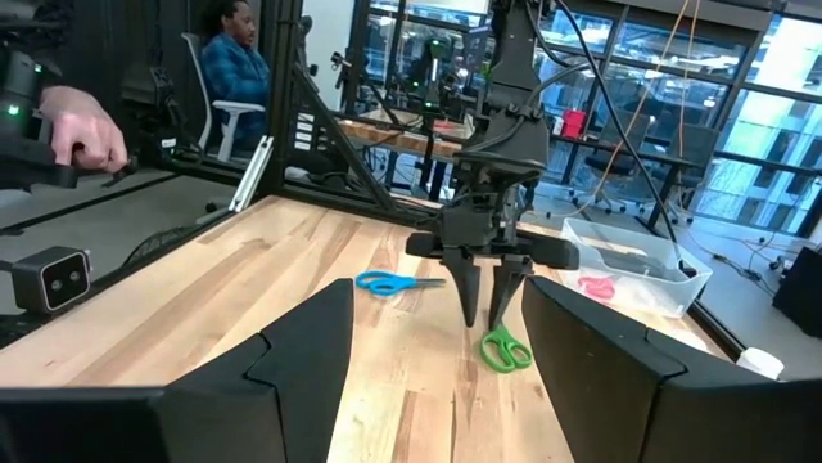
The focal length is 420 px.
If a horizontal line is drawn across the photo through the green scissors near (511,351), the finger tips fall above it.
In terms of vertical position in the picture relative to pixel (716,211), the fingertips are further down.
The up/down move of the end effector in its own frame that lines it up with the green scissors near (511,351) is 23.3 centimetres down.
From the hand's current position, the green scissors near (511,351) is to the right.
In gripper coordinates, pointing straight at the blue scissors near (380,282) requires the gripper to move down.
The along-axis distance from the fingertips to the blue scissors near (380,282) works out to 38.4 centimetres.
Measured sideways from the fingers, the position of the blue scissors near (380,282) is 4.8 centimetres to the left.
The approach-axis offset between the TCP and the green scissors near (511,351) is 28.7 centimetres.
